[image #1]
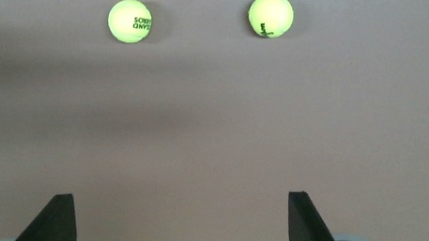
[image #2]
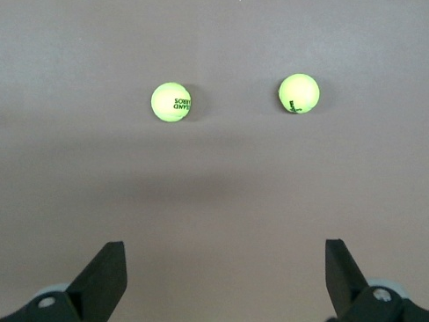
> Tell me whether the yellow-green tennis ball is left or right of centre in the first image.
left
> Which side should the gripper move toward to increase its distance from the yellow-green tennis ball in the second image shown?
left
